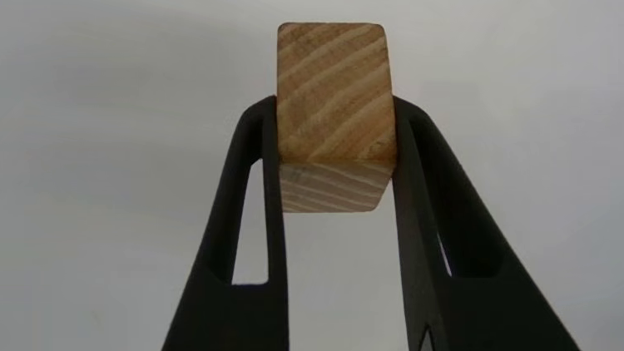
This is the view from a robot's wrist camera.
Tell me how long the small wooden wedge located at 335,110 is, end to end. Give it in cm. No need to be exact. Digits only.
5
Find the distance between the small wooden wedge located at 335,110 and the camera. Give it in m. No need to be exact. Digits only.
0.12
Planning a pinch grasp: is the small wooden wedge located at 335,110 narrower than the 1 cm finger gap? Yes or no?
No
